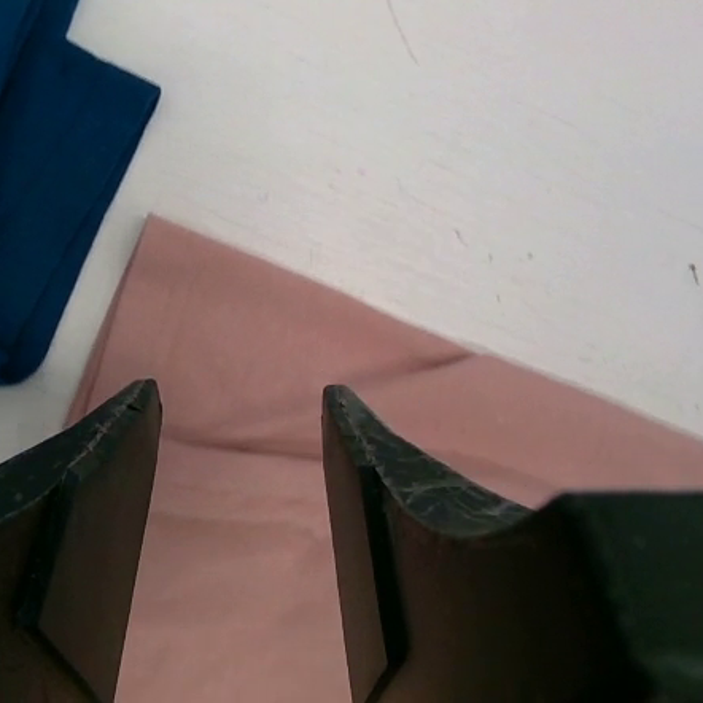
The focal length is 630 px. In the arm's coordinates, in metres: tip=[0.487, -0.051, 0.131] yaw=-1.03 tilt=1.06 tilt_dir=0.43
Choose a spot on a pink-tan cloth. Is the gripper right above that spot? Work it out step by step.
Pink-tan cloth: at (242, 341)
Going straight down, the gripper lands at: (194, 410)
Error right in the picture ≈ 0.020 m
Error up in the picture ≈ 0.029 m
Picture right, in the arm's axes = (cos(yaw), sin(yaw)) = (cos(-1.03), sin(-1.03)) = (0.515, -0.857)
Picture up, in the arm's axes = (-sin(yaw), cos(yaw)) = (0.857, 0.515)
Move = error right × picture right + error up × picture up = 0.020 × (0.515, -0.857) + 0.029 × (0.857, 0.515) = (0.035, -0.002) m
New position = tip + move = (0.487, -0.051) + (0.035, -0.002) = (0.522, -0.053) m
Length of the move = √(0.035² + (-0.002)²) = 0.035 m
Lined up (within 0.02 m)? 0.035 ≥ 0.02, so no
